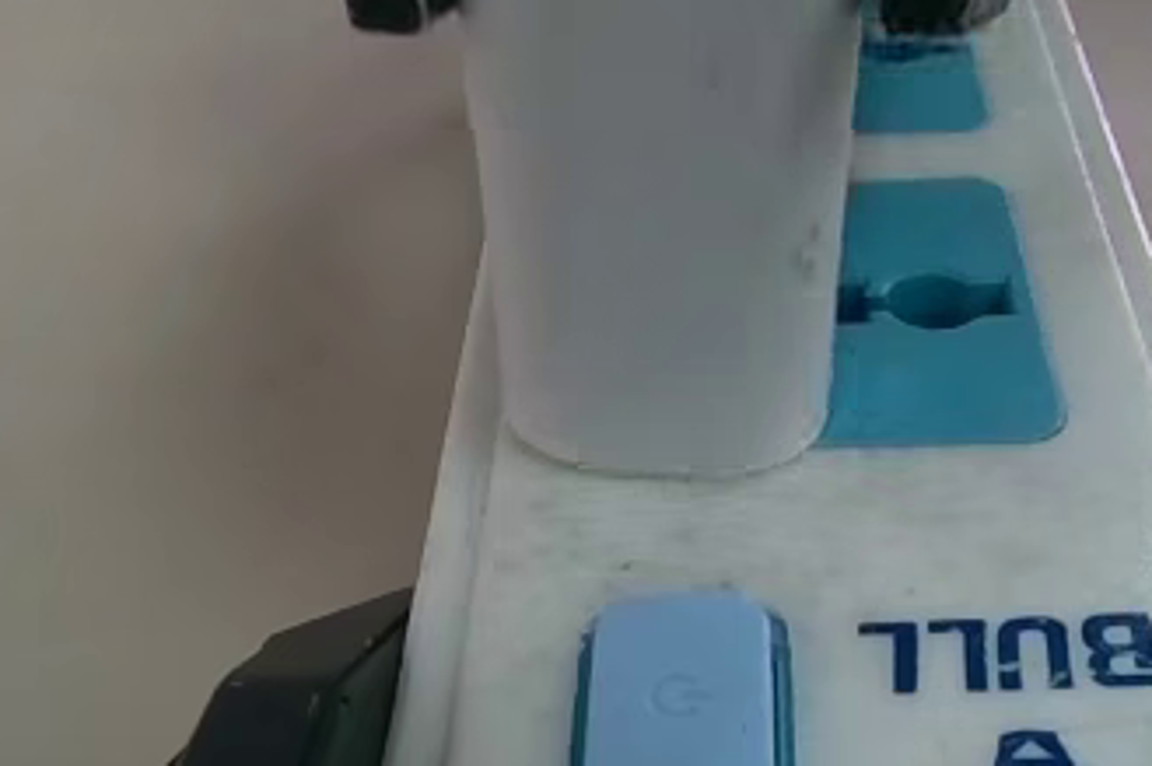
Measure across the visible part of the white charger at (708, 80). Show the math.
Physical size ~ 2.1 cm
Edges: (467, 80), (856, 80)
Size in pixels = 856 - 467 = 389 px
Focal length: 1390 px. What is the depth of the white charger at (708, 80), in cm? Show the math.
Distance = focal length * physical size / size in pixels = 1390 * 2.1 / 389 = 7.5 cm
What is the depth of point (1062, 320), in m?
0.111
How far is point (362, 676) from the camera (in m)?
0.086
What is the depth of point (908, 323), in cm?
11.7
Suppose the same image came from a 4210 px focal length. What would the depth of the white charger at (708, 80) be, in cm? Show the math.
Distance = focal length * physical size / size in pixels = 4210 * 2.1 / 389 = 22.7 cm
